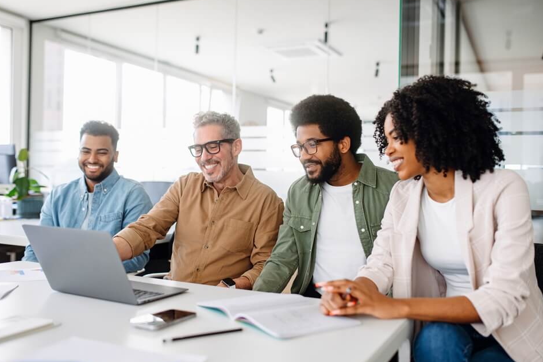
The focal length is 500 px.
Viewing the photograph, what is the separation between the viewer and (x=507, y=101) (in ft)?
10.5

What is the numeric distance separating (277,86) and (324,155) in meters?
2.79

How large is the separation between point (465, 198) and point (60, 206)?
2.05m

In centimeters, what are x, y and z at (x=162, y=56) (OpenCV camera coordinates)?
(-117, -134, 536)

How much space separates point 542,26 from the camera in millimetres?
3134

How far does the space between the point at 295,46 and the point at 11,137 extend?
11.6 ft

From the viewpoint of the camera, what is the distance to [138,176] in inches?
210

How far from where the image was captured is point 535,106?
3.12m

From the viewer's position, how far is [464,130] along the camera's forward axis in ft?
4.81

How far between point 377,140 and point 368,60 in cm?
261

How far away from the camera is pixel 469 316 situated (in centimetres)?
120

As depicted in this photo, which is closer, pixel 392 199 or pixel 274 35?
pixel 392 199

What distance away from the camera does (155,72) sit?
538 cm

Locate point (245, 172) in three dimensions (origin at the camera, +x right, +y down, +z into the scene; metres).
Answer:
(-0.13, -0.04, 2.40)

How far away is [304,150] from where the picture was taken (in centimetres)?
210

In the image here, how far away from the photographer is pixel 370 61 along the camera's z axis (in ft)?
14.1

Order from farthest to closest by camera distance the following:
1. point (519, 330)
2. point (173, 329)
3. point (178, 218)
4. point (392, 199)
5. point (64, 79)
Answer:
point (64, 79) > point (178, 218) > point (392, 199) > point (519, 330) > point (173, 329)

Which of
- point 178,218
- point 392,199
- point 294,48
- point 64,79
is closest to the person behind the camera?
point 392,199

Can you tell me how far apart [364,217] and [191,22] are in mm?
3796

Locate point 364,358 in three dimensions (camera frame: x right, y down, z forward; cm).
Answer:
(17, 33, 93)

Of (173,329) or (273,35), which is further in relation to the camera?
(273,35)

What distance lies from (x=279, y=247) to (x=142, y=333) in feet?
3.33

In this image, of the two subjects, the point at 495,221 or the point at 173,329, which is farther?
the point at 495,221
